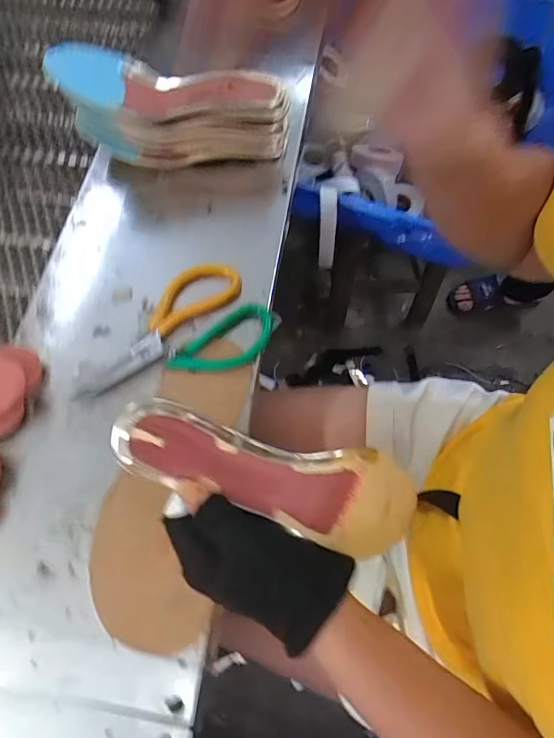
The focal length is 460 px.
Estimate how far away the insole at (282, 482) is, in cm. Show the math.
Endpoints: (116, 420), (412, 519)
Real span ≈ 20.6 cm
Apparent span = √((412 - 116)² + (519 - 420)²) = 312 px
Depth = focal length × real span / apparent span = 460 × 20.6 / 312 = 30.4 cm
